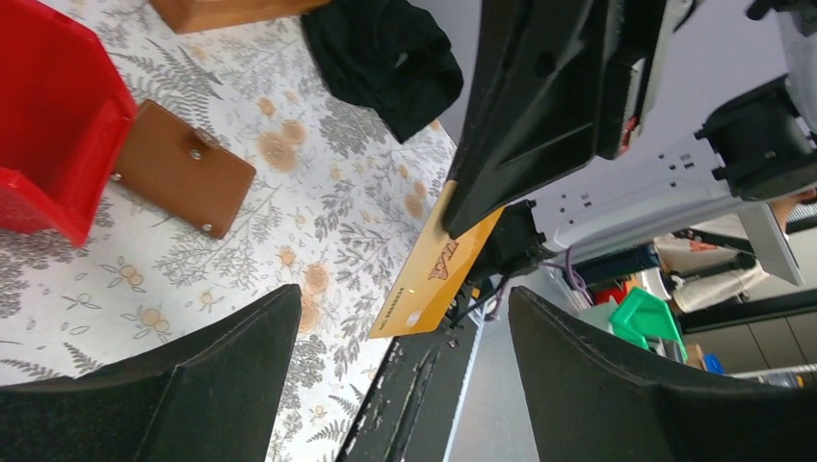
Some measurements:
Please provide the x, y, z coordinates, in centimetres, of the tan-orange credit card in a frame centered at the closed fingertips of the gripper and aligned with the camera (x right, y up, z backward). (1.5, 0.4, -5.3)
